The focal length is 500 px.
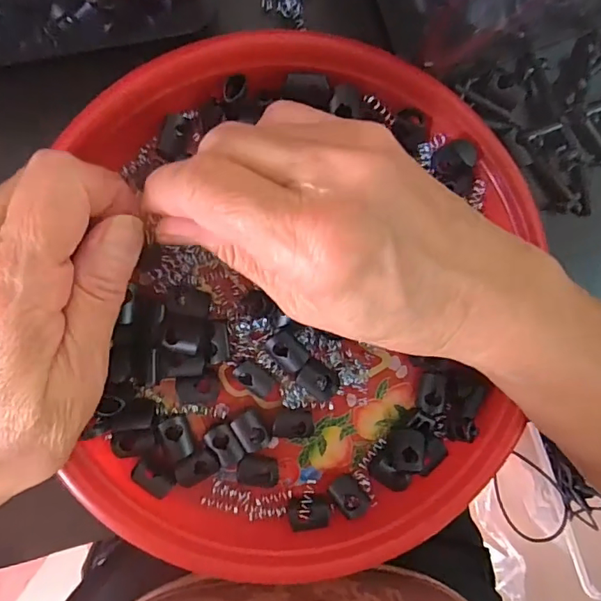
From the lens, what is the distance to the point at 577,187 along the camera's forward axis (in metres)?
0.261

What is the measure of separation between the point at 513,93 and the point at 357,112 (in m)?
0.084

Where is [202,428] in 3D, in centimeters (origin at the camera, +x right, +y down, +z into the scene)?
(-4.8, 6.2, 24.4)

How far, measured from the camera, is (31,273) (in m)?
0.148

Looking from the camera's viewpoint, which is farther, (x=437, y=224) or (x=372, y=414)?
(x=372, y=414)

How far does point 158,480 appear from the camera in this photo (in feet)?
0.773

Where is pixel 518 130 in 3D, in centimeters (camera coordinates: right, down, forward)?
(10.9, -8.5, 25.0)

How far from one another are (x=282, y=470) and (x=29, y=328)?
0.144 meters

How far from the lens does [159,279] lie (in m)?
0.232

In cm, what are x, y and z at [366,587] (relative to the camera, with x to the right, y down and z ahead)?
(4.0, 17.4, 30.4)

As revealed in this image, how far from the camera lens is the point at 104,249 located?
0.167 m

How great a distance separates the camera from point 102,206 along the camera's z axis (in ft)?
0.545

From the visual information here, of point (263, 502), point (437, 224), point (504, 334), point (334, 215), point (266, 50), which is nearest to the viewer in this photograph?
point (334, 215)

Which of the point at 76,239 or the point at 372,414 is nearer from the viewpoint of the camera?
the point at 76,239

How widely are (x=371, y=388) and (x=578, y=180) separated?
0.501 ft

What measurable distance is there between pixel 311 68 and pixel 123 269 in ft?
0.403

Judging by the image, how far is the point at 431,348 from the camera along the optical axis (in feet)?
0.559

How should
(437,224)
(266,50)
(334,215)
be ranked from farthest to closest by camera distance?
(266,50) → (437,224) → (334,215)

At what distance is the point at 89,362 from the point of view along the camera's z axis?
0.165 metres

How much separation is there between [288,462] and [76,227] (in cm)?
15.2

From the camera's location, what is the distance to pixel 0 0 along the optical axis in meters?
0.173

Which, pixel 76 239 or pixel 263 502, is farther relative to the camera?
pixel 263 502
